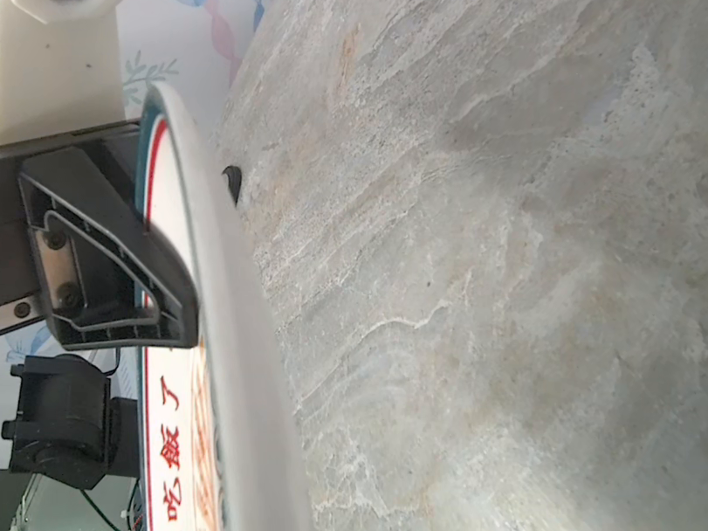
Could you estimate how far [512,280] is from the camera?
0.30 meters

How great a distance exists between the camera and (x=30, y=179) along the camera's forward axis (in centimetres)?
17.0

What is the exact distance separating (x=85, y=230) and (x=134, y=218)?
0.049 feet

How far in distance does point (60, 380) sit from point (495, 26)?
1.287 feet

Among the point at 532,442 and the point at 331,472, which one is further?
the point at 331,472

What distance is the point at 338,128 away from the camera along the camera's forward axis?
44.9 cm

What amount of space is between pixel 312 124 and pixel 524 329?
263 mm

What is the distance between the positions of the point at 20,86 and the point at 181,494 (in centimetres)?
12.7

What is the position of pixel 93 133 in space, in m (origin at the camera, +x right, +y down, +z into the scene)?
(-0.089, -0.042, 0.191)

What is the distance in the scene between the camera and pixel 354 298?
385mm

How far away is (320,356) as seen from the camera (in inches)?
15.66

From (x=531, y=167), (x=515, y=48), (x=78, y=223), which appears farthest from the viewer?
(x=515, y=48)

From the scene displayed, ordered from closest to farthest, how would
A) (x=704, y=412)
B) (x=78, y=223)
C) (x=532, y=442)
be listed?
1. (x=78, y=223)
2. (x=704, y=412)
3. (x=532, y=442)

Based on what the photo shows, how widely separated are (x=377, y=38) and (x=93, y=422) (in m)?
0.36

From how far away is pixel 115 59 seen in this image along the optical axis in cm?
18.5

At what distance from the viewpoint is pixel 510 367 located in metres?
0.29

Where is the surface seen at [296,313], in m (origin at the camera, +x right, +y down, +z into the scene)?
(-0.046, 0.033, 0.433)

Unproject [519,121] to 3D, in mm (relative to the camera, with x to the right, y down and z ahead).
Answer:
(84, -70, 318)

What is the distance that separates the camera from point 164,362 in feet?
0.59

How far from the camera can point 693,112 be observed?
253mm

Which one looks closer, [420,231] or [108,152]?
[108,152]

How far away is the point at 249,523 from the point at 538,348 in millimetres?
234

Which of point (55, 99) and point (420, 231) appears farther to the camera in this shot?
point (420, 231)
